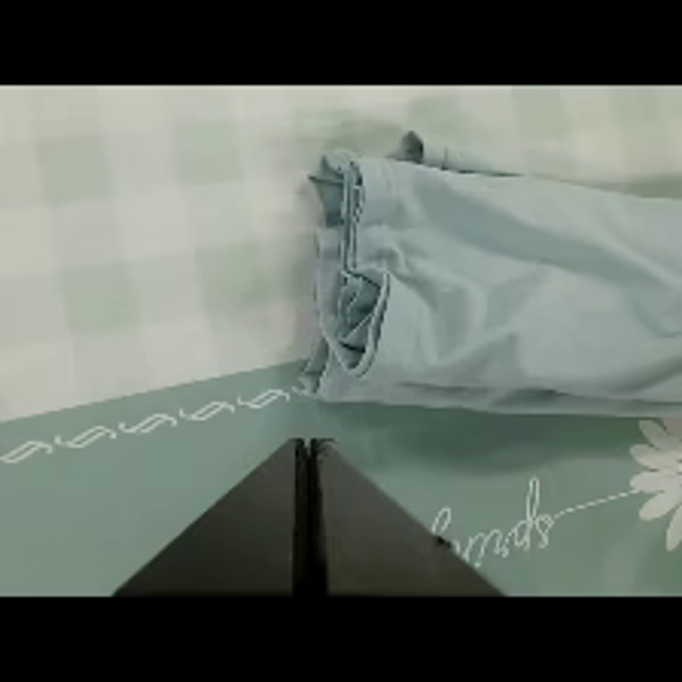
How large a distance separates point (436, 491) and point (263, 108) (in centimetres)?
26.2

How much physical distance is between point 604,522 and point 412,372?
0.191m

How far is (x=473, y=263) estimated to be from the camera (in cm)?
42.5

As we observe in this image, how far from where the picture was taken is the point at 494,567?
458 mm

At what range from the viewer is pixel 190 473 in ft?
1.373

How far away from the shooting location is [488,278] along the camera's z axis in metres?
0.420

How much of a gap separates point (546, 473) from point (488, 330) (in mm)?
128

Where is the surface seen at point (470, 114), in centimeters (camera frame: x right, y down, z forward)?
(10.2, -16.0, 48.9)

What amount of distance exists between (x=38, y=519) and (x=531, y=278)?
307 mm

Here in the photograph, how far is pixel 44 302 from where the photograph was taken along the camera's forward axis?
0.411 metres

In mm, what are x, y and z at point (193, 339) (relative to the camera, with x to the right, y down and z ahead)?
(-73, -8, 428)

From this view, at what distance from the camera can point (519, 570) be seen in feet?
1.515

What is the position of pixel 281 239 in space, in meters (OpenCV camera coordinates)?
(-0.022, -0.070, 0.448)

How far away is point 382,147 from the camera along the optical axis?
18.55 inches

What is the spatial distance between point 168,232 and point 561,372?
0.240 meters

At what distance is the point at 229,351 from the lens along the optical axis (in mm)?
433

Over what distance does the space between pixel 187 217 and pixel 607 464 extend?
12.41 inches

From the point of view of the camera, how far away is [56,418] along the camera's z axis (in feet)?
1.330
